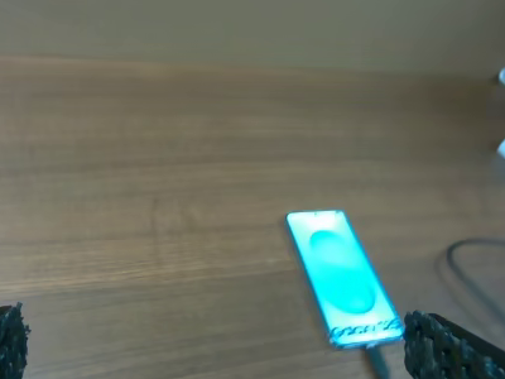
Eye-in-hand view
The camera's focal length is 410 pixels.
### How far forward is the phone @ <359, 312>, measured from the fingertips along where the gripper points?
205 mm

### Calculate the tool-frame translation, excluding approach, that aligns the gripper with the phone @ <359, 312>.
right 120 mm, then down 188 mm

